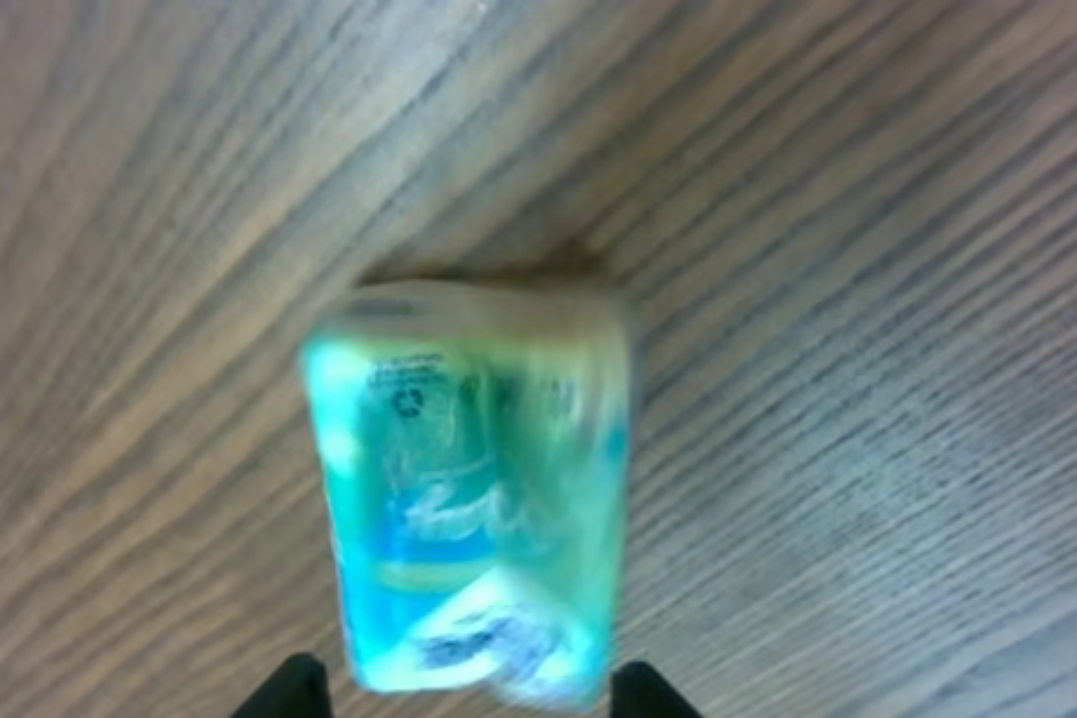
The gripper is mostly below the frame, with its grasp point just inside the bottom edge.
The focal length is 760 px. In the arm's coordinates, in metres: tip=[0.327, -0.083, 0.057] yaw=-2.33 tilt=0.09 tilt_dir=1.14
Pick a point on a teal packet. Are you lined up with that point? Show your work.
Teal packet: pixel (472, 378)
Where the gripper would land: (503, 565)
Offset right in the image ≈ -0.005 m
Offset up in the image ≈ 0.030 m
Image right, in the arm's axes = (cos(yaw), sin(yaw)) = (cos(-2.33), sin(-2.33)) = (-0.688, -0.725)
Image up, in the arm's axes = (-sin(yaw), cos(yaw)) = (0.725, -0.688)
Move = offset right × image right + offset up × image up = -0.005 × (-0.688, -0.725) + 0.030 × (0.725, -0.688) = (0.025, -0.017) m
Goal = tip + move = (0.327, -0.083) + (0.025, -0.017) = (0.352, -0.100) m
Length of the move = √(0.025² + (-0.017)²) = 0.030 m
Lined up (within 0.02 m)? 0.030 ≥ 0.02, so no
